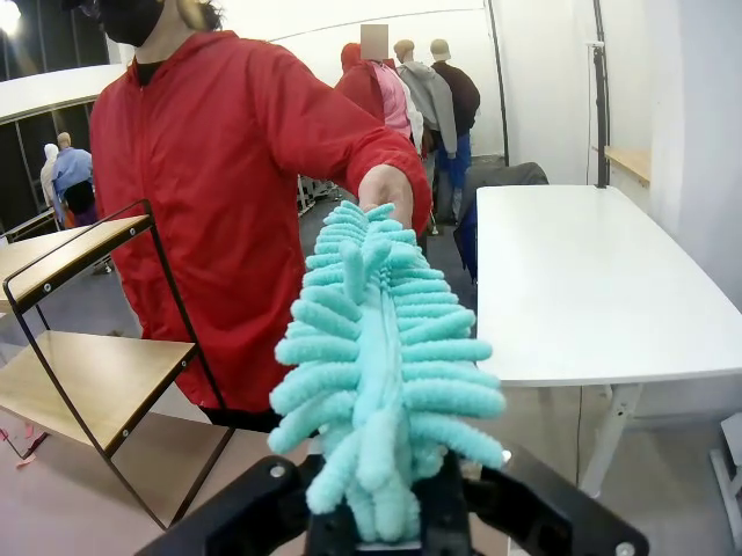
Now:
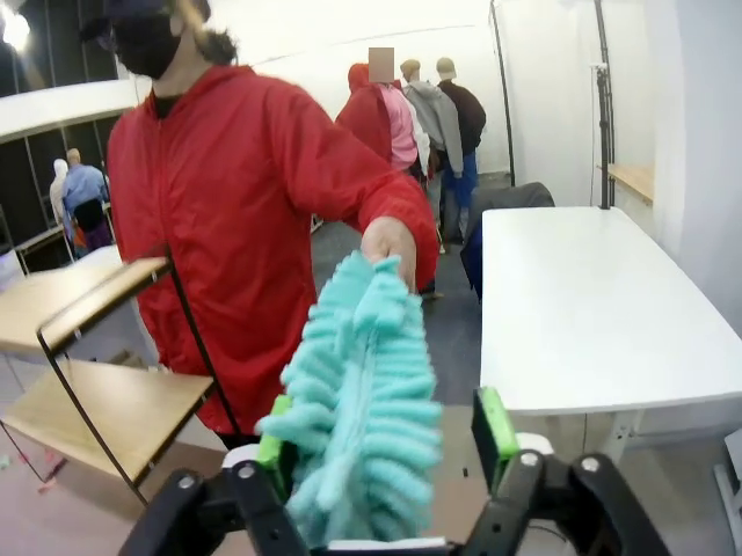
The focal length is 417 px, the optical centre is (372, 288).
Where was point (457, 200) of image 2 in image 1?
[450, 181]
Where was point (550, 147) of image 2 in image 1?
[544, 130]
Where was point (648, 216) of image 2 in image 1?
[645, 196]
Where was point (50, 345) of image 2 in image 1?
[17, 298]
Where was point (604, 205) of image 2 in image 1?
[600, 184]
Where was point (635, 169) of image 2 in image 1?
[632, 153]
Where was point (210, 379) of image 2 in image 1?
[191, 345]
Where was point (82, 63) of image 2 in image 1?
[74, 48]
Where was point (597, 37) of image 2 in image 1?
[594, 21]
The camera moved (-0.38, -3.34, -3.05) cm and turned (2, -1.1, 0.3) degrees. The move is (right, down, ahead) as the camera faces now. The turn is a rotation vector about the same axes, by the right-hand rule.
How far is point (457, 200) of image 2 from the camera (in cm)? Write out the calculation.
Same point in image 1: (450, 181)
Lens distortion: small
Corrected for the turn = (450, 181) rotated by (-2, 1.1, -0.3) degrees = (457, 196)
Disparity in y = 196 - 200 = -4 px, too small to triangulate
Depth ≈ 336.3 cm
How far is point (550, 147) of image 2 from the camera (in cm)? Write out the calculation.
Same point in image 1: (544, 130)
Lens distortion: too large to triangulate
Depth ≈ 328.5 cm
